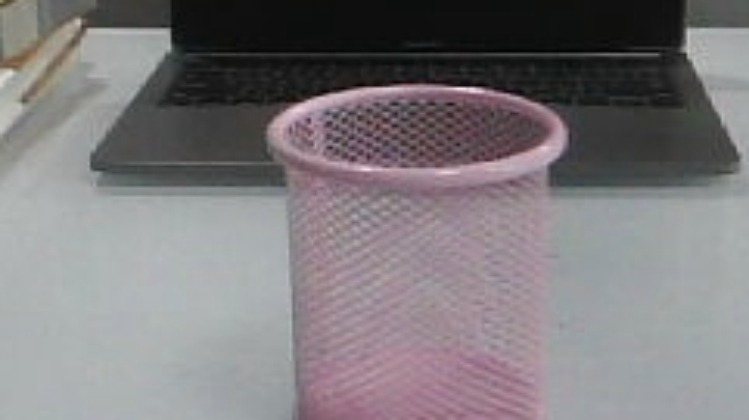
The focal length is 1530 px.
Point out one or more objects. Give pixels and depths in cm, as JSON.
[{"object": "pink mesh pen holder", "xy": [418, 213], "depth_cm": 42.8}]
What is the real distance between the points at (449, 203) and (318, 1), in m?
0.49
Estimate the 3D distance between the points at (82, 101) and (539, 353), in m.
0.47
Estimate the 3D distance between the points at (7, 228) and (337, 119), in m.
0.24
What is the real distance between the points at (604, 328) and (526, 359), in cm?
11.2
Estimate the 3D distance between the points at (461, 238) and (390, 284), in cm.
2.5
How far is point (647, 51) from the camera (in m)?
0.88
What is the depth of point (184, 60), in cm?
89.9
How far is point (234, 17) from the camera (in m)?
0.89
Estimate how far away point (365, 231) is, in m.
0.43
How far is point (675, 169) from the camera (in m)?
0.70
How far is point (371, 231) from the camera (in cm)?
43.4
